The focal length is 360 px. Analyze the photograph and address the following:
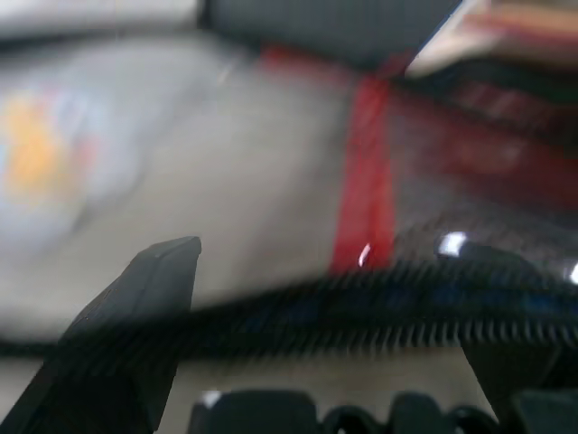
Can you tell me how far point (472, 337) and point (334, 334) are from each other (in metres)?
0.025

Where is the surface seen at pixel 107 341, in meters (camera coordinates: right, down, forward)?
(-0.033, 0.022, 0.065)

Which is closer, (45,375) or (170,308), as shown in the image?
(45,375)

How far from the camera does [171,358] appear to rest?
0.068 m

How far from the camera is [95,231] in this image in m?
0.161

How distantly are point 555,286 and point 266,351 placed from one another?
0.057 metres

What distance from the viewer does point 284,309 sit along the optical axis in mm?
68

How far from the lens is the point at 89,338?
0.209 ft

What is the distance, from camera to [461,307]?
0.214 feet

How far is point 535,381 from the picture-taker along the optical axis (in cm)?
6.5

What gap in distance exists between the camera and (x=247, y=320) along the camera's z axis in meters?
0.068

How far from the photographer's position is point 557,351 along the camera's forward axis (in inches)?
2.41

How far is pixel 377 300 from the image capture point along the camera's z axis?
0.068 meters

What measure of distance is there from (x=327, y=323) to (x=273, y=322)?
0.40 inches

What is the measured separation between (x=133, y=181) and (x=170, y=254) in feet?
0.364

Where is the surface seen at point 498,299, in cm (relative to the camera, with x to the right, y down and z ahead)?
(3.9, 1.5, 6.5)

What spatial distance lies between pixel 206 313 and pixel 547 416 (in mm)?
58

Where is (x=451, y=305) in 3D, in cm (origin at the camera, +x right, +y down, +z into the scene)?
(3.1, 1.6, 6.6)

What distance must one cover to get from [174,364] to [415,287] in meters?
0.050
